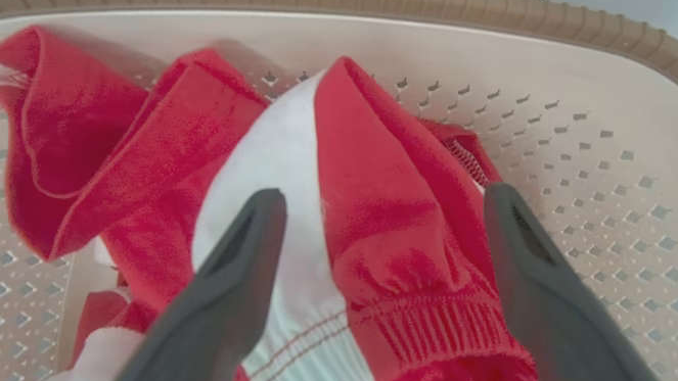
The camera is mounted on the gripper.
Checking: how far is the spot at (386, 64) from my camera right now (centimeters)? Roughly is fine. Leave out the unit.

19

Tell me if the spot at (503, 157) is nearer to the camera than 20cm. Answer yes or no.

no

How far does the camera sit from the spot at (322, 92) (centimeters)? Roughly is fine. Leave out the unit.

14

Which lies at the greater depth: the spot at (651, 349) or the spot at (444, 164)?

spot at (651, 349)

